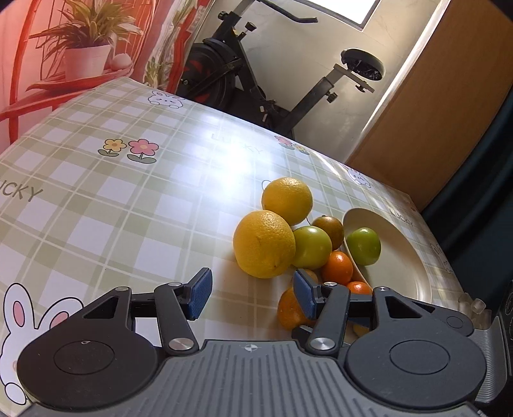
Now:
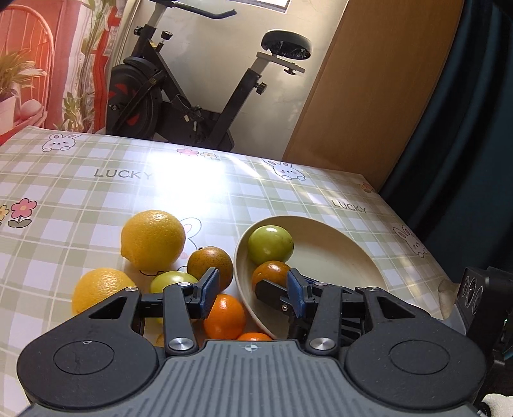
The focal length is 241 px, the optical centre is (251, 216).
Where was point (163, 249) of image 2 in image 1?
[302, 209]
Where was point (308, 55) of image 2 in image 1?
[380, 78]
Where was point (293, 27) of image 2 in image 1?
[369, 48]
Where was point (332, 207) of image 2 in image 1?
[390, 214]
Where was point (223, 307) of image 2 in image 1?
[342, 259]
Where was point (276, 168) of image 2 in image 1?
[350, 172]
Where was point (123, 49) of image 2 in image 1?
[200, 29]
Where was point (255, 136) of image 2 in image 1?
[311, 139]
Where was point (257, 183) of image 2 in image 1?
[339, 181]
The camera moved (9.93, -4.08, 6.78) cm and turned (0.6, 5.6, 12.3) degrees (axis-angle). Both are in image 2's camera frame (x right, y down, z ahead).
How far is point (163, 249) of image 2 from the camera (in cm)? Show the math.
Match in image 1: (302, 209)
Lens distortion: too large to triangulate
Depth ≈ 18.8 cm
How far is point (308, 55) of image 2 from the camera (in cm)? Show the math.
Match in image 1: (380, 78)
Lens distortion: too large to triangulate
Depth ≈ 71.8 cm
